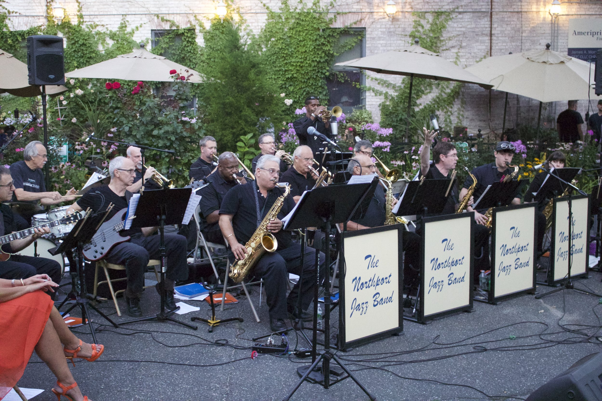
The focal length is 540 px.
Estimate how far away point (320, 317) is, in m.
4.94
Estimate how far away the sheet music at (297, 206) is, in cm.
375.4
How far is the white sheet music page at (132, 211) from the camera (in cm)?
471.1
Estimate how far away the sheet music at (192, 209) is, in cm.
518.4
